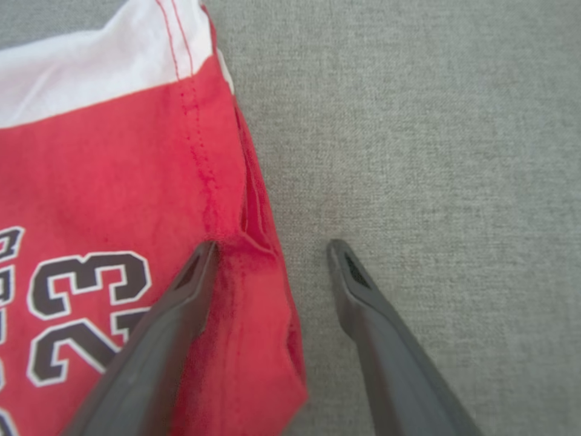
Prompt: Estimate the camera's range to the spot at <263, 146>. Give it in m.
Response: approximately 0.104m

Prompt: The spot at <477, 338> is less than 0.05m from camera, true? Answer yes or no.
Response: no

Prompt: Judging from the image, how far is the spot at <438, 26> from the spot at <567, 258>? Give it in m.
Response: approximately 0.093m

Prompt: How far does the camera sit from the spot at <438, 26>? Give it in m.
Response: approximately 0.113m

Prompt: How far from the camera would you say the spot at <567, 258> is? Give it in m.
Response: approximately 0.091m

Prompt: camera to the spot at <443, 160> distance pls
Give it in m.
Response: approximately 0.099m

